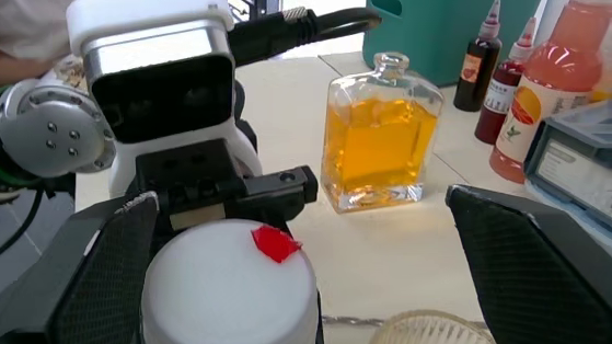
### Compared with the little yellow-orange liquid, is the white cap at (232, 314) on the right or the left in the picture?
Left

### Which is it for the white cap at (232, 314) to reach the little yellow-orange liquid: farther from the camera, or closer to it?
Farther

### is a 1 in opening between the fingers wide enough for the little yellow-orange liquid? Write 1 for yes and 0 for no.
0

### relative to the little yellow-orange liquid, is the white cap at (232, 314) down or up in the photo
Down

